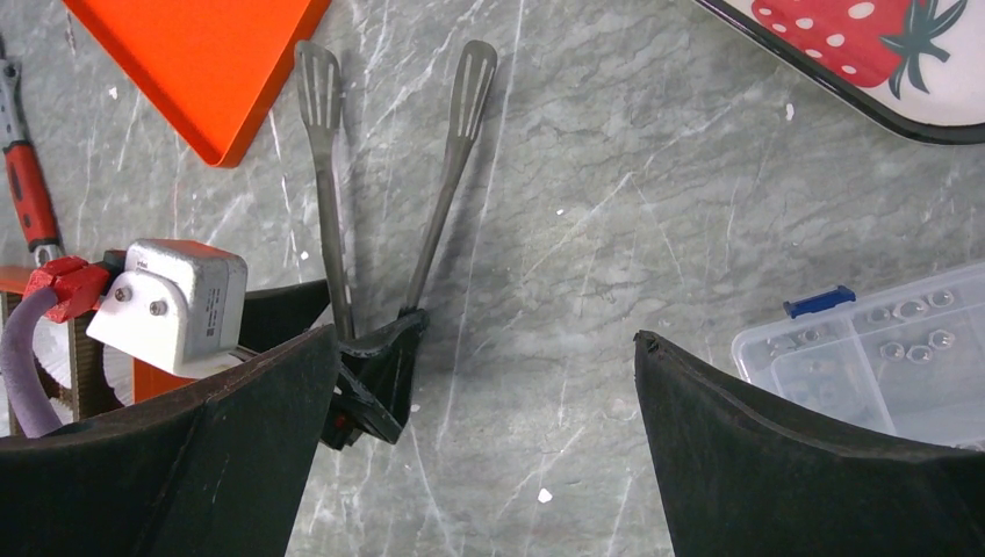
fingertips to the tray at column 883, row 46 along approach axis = 151 mm.
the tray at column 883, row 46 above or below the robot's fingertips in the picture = Above.
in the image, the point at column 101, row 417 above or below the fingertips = Below.
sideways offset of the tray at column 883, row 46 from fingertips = Right by 184 mm.
